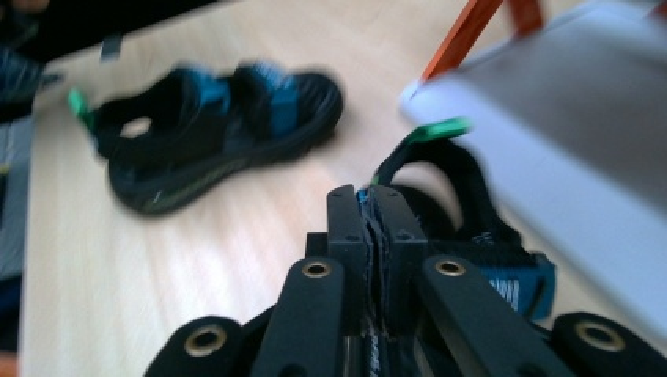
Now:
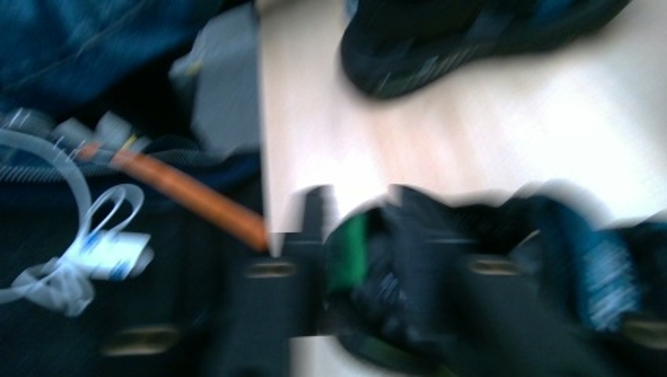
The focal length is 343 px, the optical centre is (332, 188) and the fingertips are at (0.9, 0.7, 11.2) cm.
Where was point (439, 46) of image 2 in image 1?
[198, 166]
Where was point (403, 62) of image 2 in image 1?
[166, 182]
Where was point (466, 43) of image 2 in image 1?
[222, 161]
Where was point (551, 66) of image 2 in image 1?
[296, 173]
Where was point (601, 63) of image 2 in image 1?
[329, 168]
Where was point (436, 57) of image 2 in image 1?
[197, 175]
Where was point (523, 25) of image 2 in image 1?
[267, 143]
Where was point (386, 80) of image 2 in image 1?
[157, 199]
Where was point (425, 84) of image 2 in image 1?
[194, 197]
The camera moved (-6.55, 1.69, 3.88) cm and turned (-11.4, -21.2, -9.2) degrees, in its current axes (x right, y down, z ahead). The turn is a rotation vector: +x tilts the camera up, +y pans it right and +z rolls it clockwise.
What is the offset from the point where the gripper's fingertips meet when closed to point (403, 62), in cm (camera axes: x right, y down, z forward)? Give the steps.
Match in image 1: (166, 182)
Lens distortion: small
Corrected for the turn = (166, 182) rotated by (11.4, 21.2, 9.2) degrees = (310, 101)
Disparity in x = 310 - 403 = -93 px
Pixels from centre = 310 - 332 = -22 px
Depth = (focal length × move right - pixels from centre × move ahead) / disparity = (343 × (-6.55) - (-22) × 3.88) / (-93) = (-2246.65 - (-85.36)) / (-93) = -2161.29 / (-93) = 23.2 cm
Right of the camera = (x - centre x) × depth / focal length = (403 - 332) × 23.2 / 343 = 4.8 cm
Down from the camera = (y - centre y) × depth / focal length = (62 - 188) × 23.2 / 343 = -8.5 cm
From the fingertips = (right, down, depth) - fingertips = (4.8, -8.5, 23.2) - (0.9, 0.7, 11.2) = (3.9, -9.2, 12.0) cm
Is that point where the fingertips would close? no
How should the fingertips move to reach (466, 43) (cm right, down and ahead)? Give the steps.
Match in image 1: (222, 161)
Lens distortion: small
Corrected for the turn = (222, 161) rotated by (11.4, 21.2, 9.2) degrees = (362, 85)
Disparity in x = 362 - 466 = -104 px
Pixels from centre = 362 - 332 = 30 px
Depth = (focal length × move right - pixels from centre × move ahead) / disparity = (343 × (-6.55) - 30 × 3.88) / (-104) = (-2246.65 - 116.4) / (-104) = -2363.05 / (-104) = 22.7 cm
Right of the camera = (x - centre x) × depth / focal length = (466 - 332) × 22.7 / 343 = 8.9 cm
Down from the camera = (y - centre y) × depth / focal length = (43 - 188) × 22.7 / 343 = -9.6 cm
From the fingertips = (right, down, depth) - fingertips = (8.9, -9.6, 22.7) - (0.9, 0.7, 11.2) = (8.0, -10.3, 11.5) cm
Is that point where the fingertips would close? no
